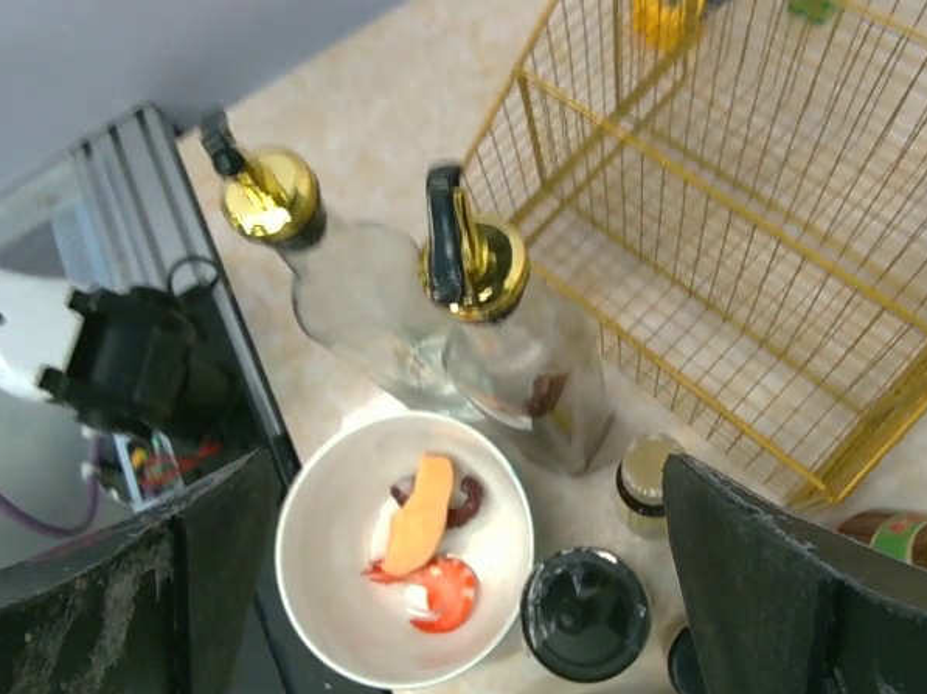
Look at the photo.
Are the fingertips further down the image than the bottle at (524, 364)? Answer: Yes.
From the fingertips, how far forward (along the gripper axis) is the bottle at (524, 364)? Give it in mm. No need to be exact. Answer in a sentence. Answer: The bottle at (524, 364) lies ahead of the gripper tips, along the gripper axis, by 90 millimeters.
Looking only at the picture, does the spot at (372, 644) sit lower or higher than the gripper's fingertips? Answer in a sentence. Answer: The spot at (372, 644) is lower in the picture.
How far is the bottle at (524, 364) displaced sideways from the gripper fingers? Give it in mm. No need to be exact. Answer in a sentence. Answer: Laterally, the bottle at (524, 364) lies away from the gripper tips by 19 millimeters to the right.
